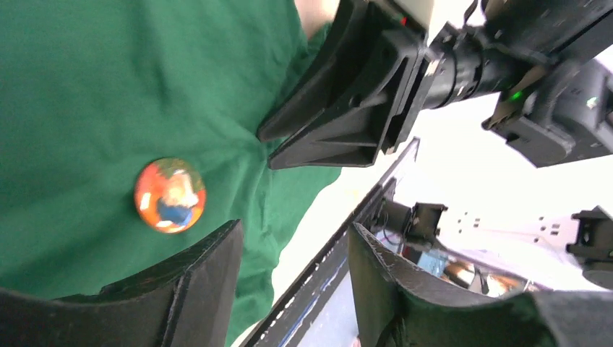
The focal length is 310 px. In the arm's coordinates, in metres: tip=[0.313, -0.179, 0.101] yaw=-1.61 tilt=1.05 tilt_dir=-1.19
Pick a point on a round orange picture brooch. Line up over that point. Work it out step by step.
Round orange picture brooch: pixel (169, 191)
Where the gripper would land: (182, 180)
Offset right in the picture ≈ -0.010 m
Offset up in the picture ≈ -0.003 m
Picture right, in the arm's axes = (cos(yaw), sin(yaw)) = (cos(-1.61), sin(-1.61)) = (-0.039, -0.999)
Picture up, in the arm's axes = (-sin(yaw), cos(yaw)) = (0.999, -0.039)
Move = offset right × picture right + offset up × picture up = -0.010 × (-0.039, -0.999) + (-0.003) × (0.999, -0.039) = (-0.003, 0.010) m
Goal = tip + move = (0.313, -0.179) + (-0.003, 0.010) = (0.310, -0.169) m
Distance to move = √((-0.003)² + 0.010²) = 0.010 m
Lined up to begin with (within 0.02 m)? 0.010 < 0.02, so yes
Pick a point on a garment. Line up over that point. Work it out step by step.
Garment: pixel (143, 81)
Where the gripper would land: (182, 180)
Offset right in the picture ≈ -0.008 m
Offset up in the picture ≈ 0.059 m
Picture right, in the arm's axes = (cos(yaw), sin(yaw)) = (cos(-1.61), sin(-1.61)) = (-0.039, -0.999)
Picture up, in the arm's axes = (-sin(yaw), cos(yaw)) = (0.999, -0.039)
Move = offset right × picture right + offset up × picture up = -0.008 × (-0.039, -0.999) + 0.059 × (0.999, -0.039) = (0.059, 0.006) m
Goal = tip + move = (0.313, -0.179) + (0.059, 0.006) = (0.372, -0.173) m
Distance to move = √(0.059² + 0.006²) = 0.059 m
Lined up to begin with (within 0.02 m)? 0.059 ≥ 0.02, so no
